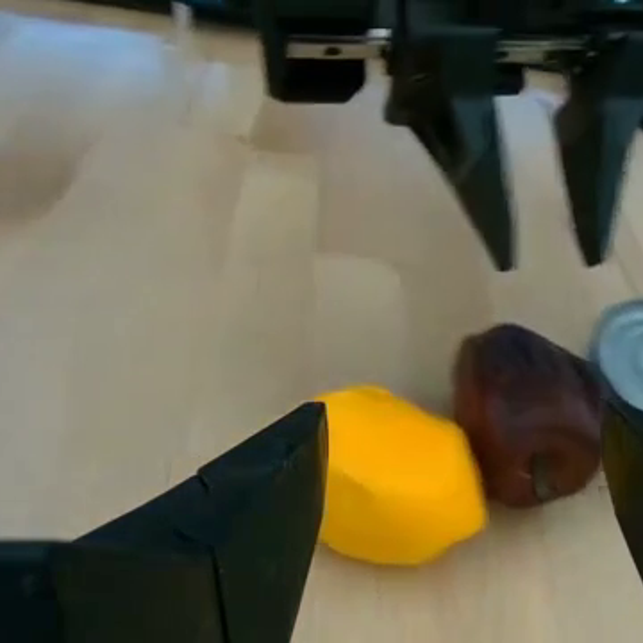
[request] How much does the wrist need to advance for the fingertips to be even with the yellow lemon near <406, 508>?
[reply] 7.7 centimetres
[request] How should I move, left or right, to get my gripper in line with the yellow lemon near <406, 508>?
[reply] Left
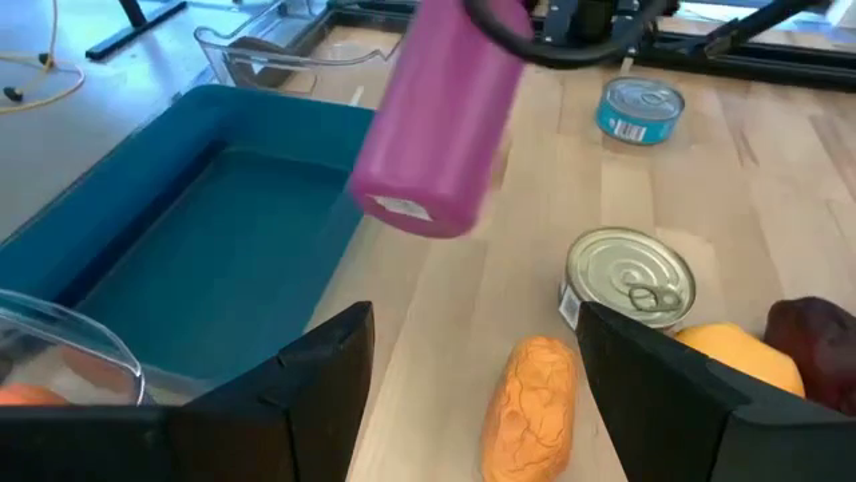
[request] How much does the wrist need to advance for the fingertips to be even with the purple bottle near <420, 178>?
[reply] 12.0 centimetres
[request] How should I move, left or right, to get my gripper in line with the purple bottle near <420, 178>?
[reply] Left
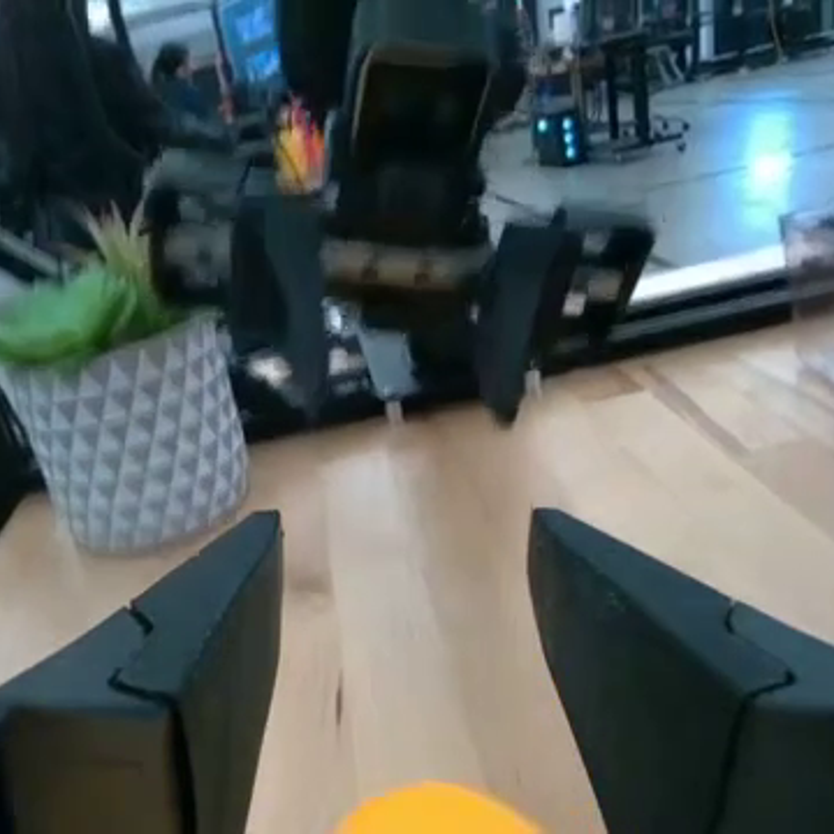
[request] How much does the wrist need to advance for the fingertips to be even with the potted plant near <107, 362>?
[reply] 30.7 centimetres
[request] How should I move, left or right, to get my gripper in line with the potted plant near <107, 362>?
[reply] Left
